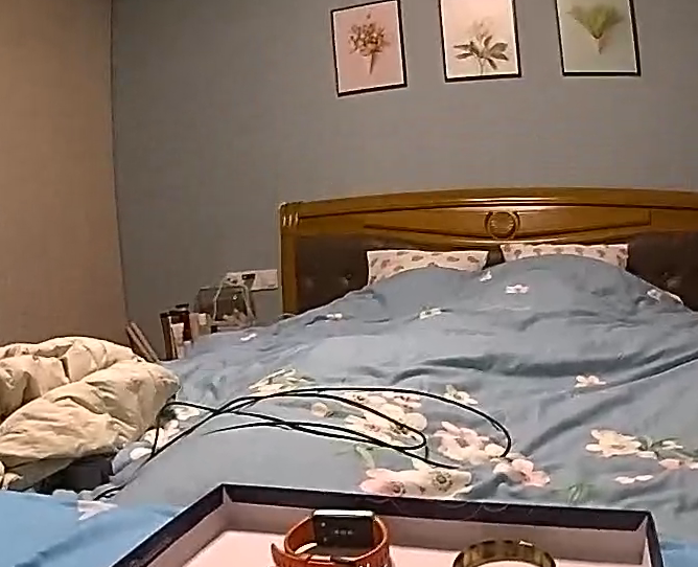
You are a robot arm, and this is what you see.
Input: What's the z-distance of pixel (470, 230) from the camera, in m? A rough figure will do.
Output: About 2.39 meters from the camera.
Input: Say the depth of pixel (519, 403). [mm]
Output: 1080 millimeters from the camera.
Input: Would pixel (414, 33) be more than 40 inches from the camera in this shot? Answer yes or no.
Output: Yes
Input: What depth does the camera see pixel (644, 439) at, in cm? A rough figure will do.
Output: Around 89 centimeters.
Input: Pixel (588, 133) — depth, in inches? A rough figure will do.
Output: I'd say 90 inches.
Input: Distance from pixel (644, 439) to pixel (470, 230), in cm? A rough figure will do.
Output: I get 155 centimeters.
